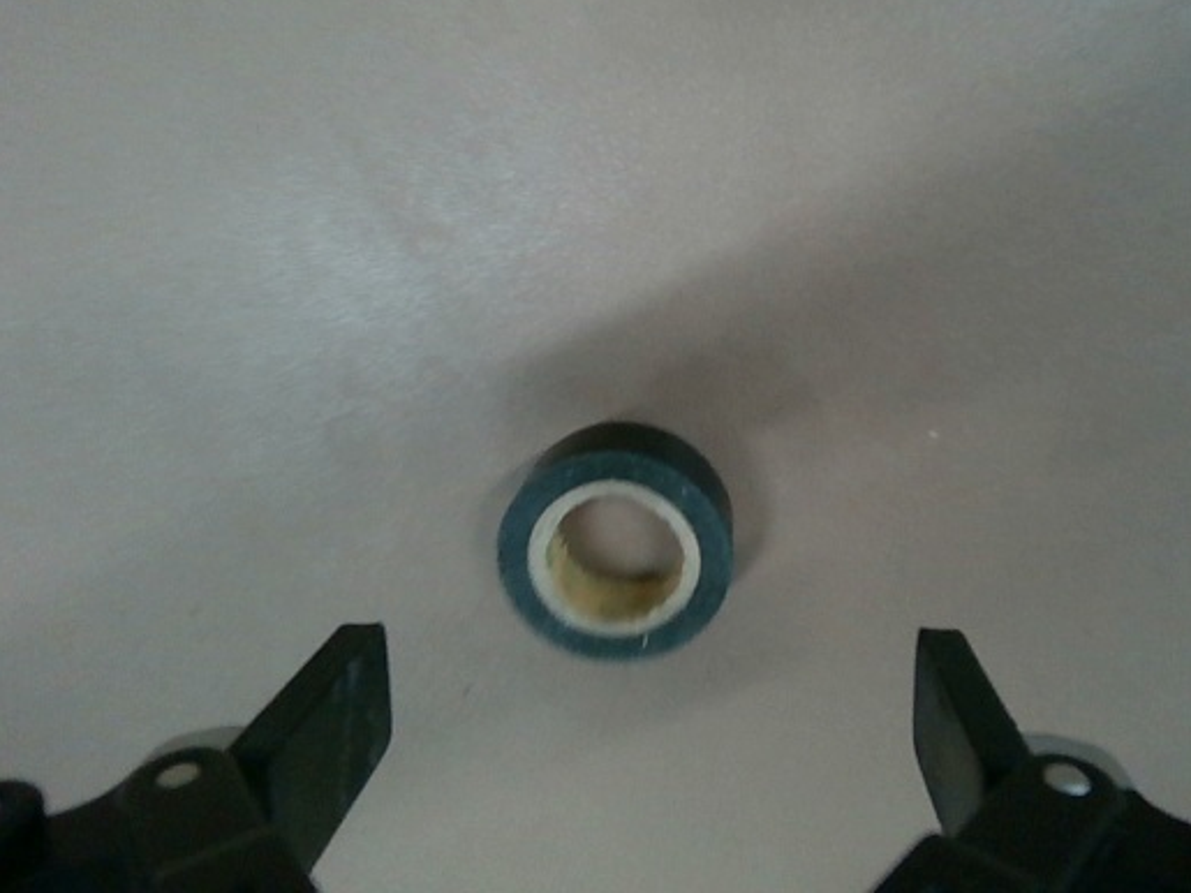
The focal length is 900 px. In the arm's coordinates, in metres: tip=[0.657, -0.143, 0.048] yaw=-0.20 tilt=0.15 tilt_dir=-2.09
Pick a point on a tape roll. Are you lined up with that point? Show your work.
Tape roll: at (618, 540)
Going straight down, the gripper lands at: (668, 595)
Gap right in the picture ≈ -0.013 m
Gap up in the picture ≈ 0.007 m
Picture right, in the arm's axes = (cos(yaw), sin(yaw)) = (cos(-0.20), sin(-0.20)) = (0.980, -0.199)
Picture up, in the arm's axes = (-sin(yaw), cos(yaw)) = (0.199, 0.980)
Move = gap right * picture right + gap up * picture up = -0.013 * (0.980, -0.199) + 0.007 * (0.199, 0.980) = (-0.011, 0.009) m
Target = tip + move = (0.657, -0.143) + (-0.011, 0.009) = (0.646, -0.134) m
Distance to move = sqrt((-0.011)^2 + 0.009^2) = 0.014 m
Lined up (within 0.02 m)? 0.014 < 0.02, so yes
